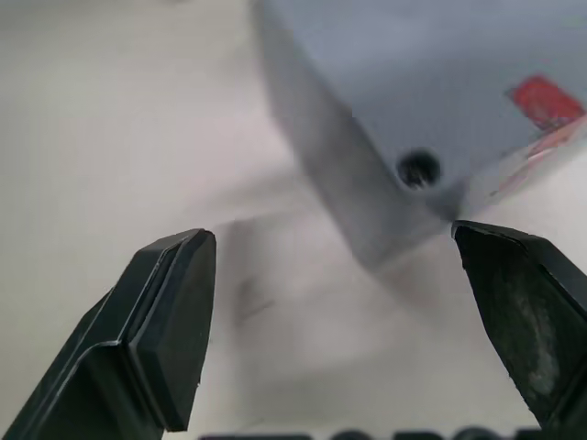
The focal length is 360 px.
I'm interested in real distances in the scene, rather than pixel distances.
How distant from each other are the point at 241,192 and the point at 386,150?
0.222 ft

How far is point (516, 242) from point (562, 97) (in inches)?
1.22

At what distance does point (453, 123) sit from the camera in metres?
0.069

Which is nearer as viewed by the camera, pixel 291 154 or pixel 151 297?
pixel 151 297

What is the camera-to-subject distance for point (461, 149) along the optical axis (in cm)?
6.7

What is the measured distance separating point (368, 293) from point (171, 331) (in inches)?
2.47

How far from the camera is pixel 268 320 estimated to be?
0.106 meters

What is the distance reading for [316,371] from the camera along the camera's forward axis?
0.321ft

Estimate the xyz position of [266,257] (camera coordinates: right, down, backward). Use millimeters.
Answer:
(-9, 12, -115)

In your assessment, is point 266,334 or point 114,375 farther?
point 266,334

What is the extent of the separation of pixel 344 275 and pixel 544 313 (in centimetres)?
5.5

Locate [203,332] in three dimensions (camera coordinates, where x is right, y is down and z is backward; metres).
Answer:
(-0.021, 0.026, -0.082)

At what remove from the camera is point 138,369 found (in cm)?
5.7

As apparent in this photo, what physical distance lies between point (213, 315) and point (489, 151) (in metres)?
0.083

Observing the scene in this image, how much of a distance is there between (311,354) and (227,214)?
0.171ft

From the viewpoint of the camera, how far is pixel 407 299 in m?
0.105

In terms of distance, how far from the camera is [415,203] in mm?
70

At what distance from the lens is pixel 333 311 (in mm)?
107

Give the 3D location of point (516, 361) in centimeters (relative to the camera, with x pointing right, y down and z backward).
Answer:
(4.6, 3.0, -7.3)

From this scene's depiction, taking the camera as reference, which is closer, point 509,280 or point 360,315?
point 509,280

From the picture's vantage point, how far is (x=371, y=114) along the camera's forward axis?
6.9cm
